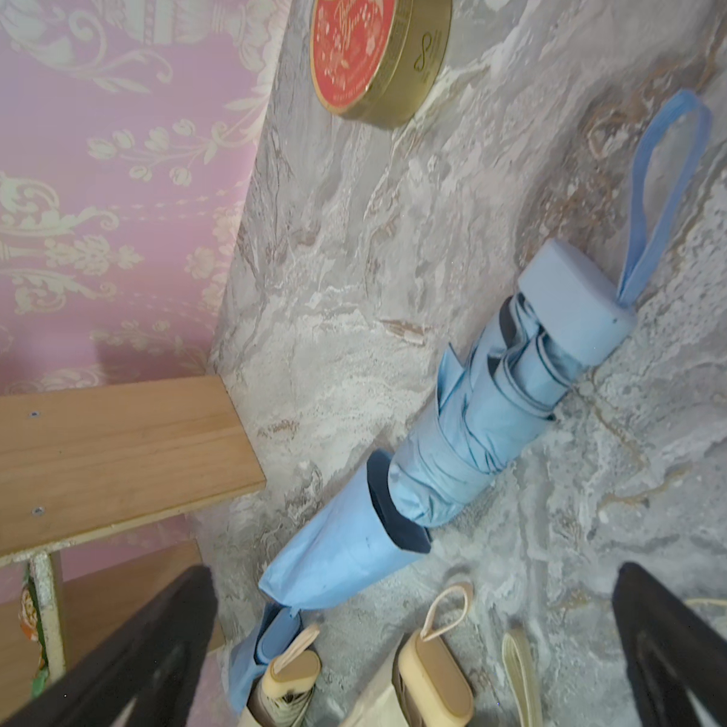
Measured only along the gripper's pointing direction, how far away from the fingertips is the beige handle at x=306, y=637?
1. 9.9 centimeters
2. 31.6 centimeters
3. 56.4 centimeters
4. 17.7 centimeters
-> 4
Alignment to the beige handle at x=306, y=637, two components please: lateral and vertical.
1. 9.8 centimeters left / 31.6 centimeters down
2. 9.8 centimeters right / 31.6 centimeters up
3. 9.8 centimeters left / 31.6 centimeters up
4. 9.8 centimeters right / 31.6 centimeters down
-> 1
